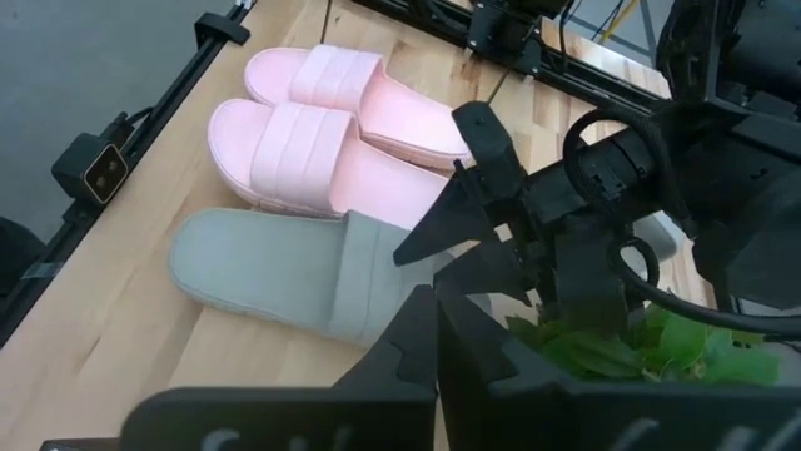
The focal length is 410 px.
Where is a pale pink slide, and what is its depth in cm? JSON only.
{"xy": [298, 164], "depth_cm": 33.7}
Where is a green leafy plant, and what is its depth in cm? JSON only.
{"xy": [673, 348], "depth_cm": 24.4}
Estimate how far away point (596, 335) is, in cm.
27.2
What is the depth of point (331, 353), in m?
0.330
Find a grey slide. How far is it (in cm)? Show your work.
Location: (298, 271)
Edges: (293, 325), (320, 220)
Span in the image = √((320 − 293)² + (325 − 220)²) = 108 px
True span ≈ 9.1 cm
Distance = focal length × true span ÷ span in the image = 410 × 9.1 ÷ 108 = 34.5 cm
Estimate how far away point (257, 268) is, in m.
0.315
